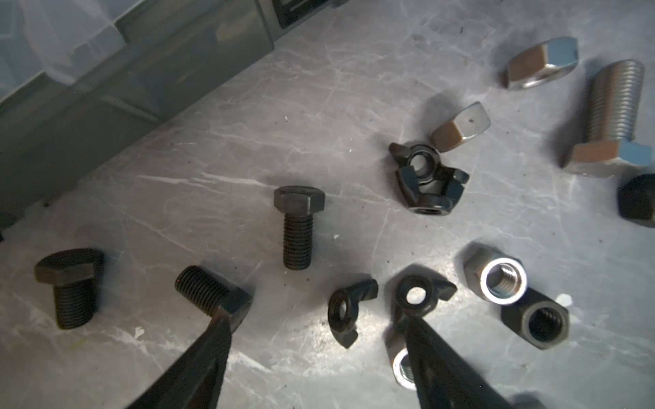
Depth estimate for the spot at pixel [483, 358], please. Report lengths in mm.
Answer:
approximately 130 millimeters
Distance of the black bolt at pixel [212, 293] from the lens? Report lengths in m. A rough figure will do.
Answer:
approximately 0.12 meters
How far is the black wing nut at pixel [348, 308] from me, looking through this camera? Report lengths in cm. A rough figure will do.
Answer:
approximately 12 centimeters
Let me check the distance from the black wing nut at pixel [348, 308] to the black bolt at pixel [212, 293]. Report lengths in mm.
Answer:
approximately 73 millimeters
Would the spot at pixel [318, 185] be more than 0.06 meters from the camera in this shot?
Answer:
yes
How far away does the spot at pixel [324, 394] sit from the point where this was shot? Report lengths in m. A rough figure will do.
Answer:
approximately 0.14 meters
